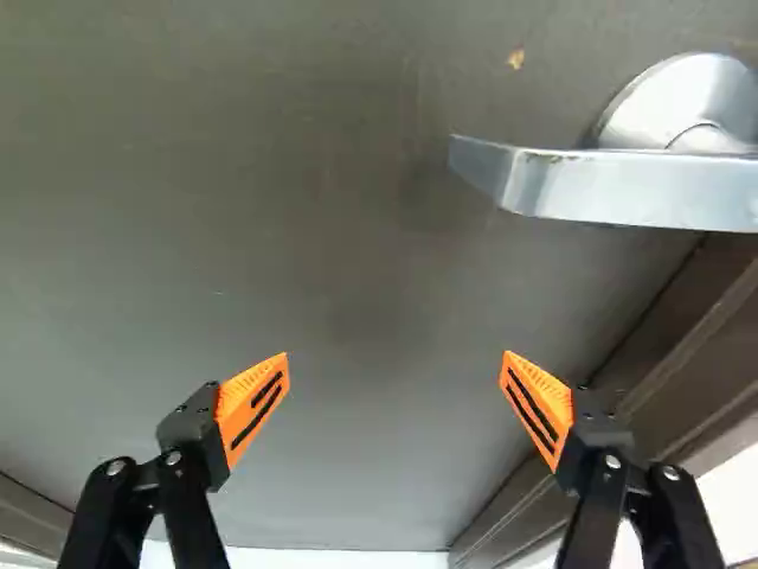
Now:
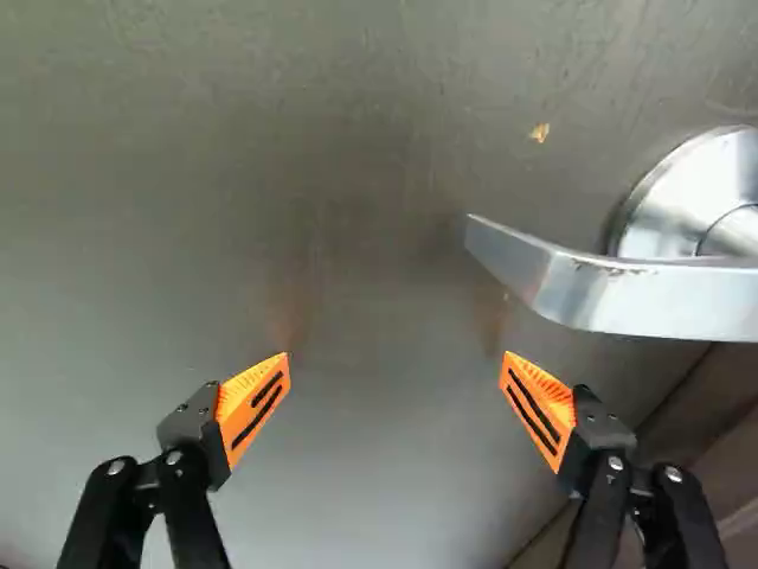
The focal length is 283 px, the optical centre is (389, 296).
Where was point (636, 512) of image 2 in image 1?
on the gripper
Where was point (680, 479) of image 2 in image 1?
on the gripper
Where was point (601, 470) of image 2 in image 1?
on the gripper
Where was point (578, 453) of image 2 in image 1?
on the gripper
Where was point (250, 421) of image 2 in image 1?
on the gripper
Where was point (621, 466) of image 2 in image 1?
on the gripper
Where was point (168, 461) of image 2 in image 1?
on the gripper
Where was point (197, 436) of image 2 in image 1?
on the gripper
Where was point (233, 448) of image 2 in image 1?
on the gripper
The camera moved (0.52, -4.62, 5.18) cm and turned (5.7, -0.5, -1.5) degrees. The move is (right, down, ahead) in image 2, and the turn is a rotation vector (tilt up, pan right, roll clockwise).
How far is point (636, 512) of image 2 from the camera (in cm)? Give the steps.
Match in image 1: it moves with the camera, so can't triangulate
Depth ≈ 10.0 cm
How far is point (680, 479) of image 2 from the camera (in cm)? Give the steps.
Match in image 1: it moves with the camera, so can't triangulate
Depth ≈ 9.7 cm
